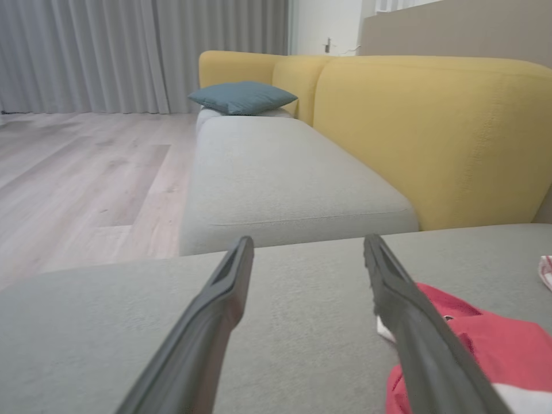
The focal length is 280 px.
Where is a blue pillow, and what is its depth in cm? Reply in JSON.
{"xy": [241, 98], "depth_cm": 151.6}
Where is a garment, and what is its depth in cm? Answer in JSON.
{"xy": [528, 365], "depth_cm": 21.5}
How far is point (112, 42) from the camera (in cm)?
281.0
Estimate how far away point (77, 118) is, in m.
2.76
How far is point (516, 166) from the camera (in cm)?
61.7
